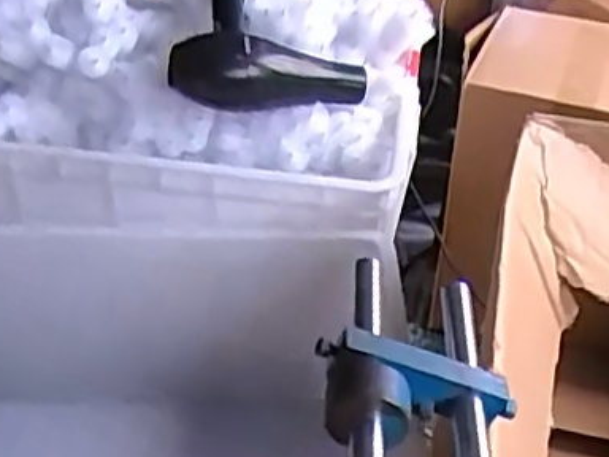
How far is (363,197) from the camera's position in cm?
92.6

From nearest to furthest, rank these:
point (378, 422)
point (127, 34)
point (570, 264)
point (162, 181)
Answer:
point (378, 422), point (570, 264), point (162, 181), point (127, 34)

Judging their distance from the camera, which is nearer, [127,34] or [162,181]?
[162,181]

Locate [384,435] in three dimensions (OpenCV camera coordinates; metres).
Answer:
(0.036, 0.092, 0.416)

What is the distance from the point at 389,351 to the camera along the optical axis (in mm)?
440

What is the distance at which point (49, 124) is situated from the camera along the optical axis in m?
1.053

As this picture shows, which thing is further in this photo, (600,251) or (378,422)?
(600,251)

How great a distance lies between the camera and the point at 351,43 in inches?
44.28

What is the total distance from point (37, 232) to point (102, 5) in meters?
0.299

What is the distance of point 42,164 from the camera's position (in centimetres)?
98.2

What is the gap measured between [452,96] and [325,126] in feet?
2.279

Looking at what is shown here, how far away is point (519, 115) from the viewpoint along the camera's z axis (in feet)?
4.167

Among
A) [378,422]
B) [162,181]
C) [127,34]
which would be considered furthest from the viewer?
[127,34]

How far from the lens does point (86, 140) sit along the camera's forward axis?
1045 mm

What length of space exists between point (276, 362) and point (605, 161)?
1.282ft

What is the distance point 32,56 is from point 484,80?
600 mm

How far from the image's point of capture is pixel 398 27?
111.1cm

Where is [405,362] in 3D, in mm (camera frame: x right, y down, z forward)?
(48, 64, 443)

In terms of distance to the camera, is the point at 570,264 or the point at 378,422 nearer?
the point at 378,422

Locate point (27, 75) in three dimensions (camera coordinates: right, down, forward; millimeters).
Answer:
(-323, -178, 1050)

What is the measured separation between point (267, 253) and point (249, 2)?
1.122 feet

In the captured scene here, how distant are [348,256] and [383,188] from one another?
7.9cm

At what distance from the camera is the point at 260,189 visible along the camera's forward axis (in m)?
0.939
